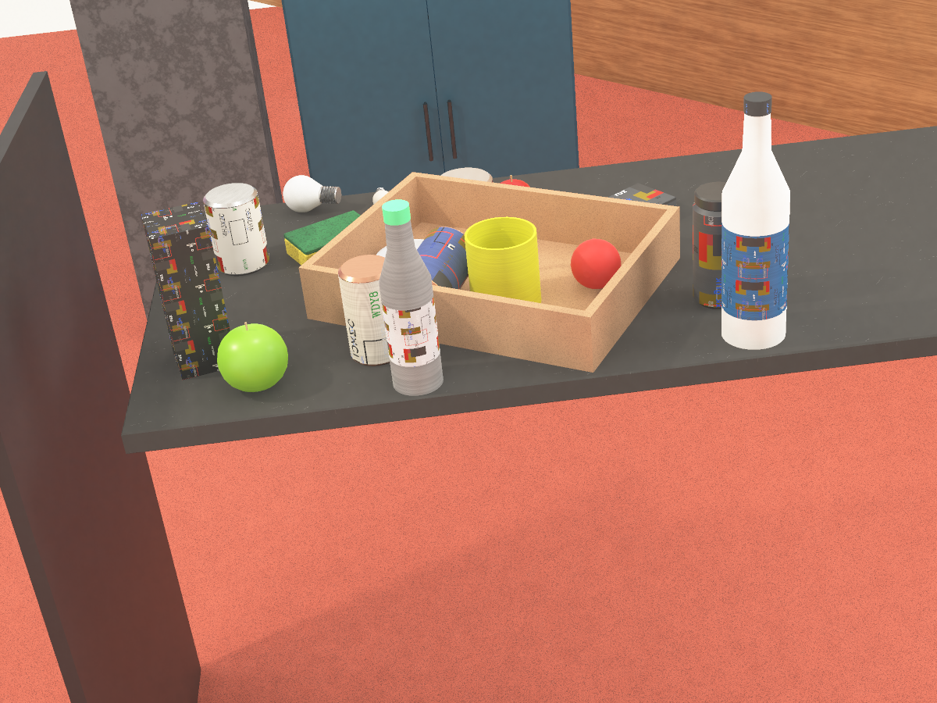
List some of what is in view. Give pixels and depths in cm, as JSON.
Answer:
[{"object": "bottle", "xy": [755, 237], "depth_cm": 157.6}]

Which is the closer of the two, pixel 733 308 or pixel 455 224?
pixel 733 308

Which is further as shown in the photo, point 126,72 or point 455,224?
point 126,72

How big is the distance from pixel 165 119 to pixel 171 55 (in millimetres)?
159

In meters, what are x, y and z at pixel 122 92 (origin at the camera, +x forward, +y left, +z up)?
(3.309, 0.817, 0.612)

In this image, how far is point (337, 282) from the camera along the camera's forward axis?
175.6 centimetres

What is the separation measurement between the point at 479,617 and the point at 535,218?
3.322 feet

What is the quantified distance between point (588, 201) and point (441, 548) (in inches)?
45.96

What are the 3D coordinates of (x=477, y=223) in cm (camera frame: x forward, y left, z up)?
(177.4, -1.1, 16.2)

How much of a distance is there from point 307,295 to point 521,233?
0.934 ft

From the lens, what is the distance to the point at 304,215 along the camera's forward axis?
2.082 m

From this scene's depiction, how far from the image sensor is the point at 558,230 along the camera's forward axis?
6.287 ft

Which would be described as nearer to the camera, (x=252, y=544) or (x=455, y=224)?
(x=455, y=224)

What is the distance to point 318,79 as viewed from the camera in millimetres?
3449

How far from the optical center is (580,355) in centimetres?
163.8

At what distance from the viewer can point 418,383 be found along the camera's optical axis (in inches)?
64.00

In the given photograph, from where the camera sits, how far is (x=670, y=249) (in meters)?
1.821

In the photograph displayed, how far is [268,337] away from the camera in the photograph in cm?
164.1
